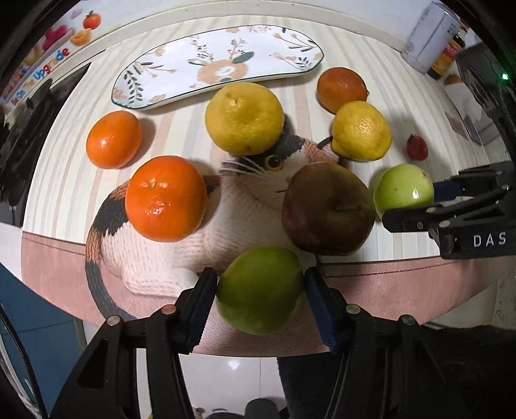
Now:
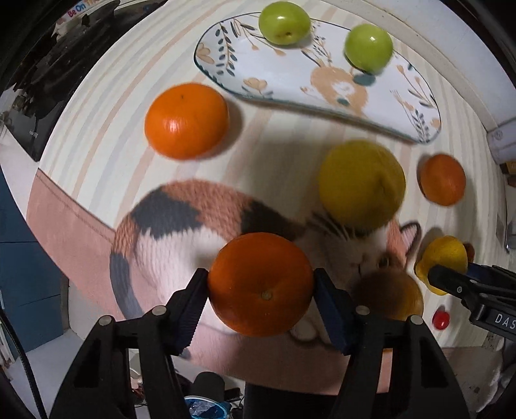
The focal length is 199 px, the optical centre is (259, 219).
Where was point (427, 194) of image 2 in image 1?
[329, 106]
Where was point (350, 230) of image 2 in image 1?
[262, 163]
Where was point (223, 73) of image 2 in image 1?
[133, 101]
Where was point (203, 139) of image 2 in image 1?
[122, 141]
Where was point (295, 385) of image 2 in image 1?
[289, 345]
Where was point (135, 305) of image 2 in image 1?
[111, 302]
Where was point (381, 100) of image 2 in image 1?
[261, 64]
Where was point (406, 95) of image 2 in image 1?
[287, 51]
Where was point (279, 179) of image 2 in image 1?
[188, 151]
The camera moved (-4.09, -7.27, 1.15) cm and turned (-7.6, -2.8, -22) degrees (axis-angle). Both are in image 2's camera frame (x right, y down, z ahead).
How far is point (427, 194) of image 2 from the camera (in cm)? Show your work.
In image 1: (329, 106)
Lens distortion: too large to triangulate
Estimated depth: about 14.0 cm
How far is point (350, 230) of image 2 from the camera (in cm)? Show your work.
In image 1: (262, 163)
Lens distortion: too large to triangulate
Estimated depth: about 14.9 cm
